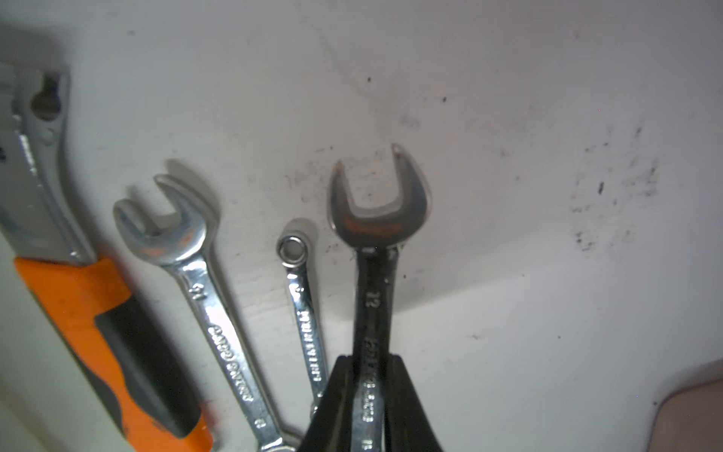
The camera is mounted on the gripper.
<question>What distance is there between point x=658, y=167 and the table located at x=548, y=313, in inches?</question>
<answer>2.7</answer>
<question>What distance is there between point x=418, y=47 and point x=400, y=284, in inches?</question>
<answer>3.1</answer>
<question>What distance is there between point x=359, y=30 and point x=642, y=339, in inches?</question>
<answer>7.3</answer>
